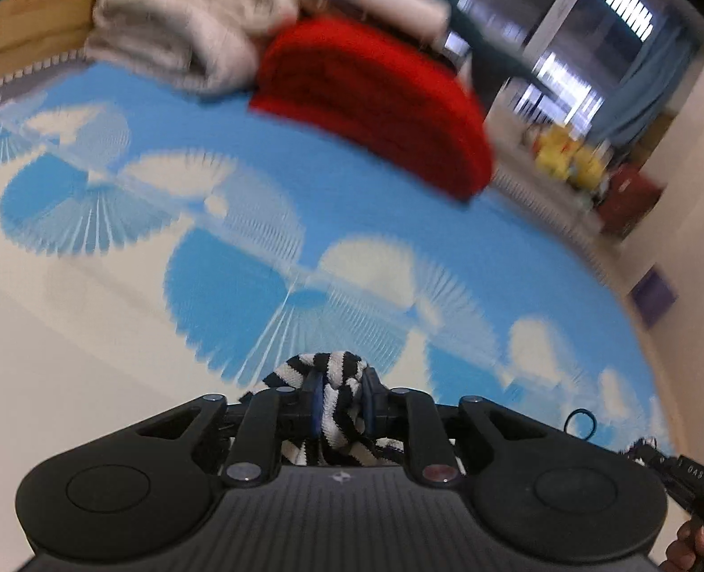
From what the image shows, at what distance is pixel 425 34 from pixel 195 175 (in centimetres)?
56.3

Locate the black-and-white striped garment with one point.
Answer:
(337, 388)

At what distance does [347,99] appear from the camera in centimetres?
59.8

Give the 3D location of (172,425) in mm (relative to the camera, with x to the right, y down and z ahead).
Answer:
(-48, 37, 74)

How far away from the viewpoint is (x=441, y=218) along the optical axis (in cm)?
62.9

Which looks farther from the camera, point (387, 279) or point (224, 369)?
point (387, 279)

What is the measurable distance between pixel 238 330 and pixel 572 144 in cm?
147.7

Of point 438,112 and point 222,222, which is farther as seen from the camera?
point 438,112

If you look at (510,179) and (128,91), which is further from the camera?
(510,179)

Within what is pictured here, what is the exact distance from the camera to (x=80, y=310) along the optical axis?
215 mm

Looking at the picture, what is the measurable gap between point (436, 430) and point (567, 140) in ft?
5.016

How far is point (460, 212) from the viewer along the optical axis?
2.292 ft

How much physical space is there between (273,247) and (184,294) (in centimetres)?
12.5

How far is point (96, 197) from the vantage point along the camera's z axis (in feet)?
0.983

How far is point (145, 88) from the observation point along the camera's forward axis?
50.8 cm

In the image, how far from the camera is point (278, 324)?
11.96 inches

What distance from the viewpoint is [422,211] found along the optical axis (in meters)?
0.607

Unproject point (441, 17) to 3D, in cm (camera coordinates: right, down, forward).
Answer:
(19.6, -58.0, 51.8)
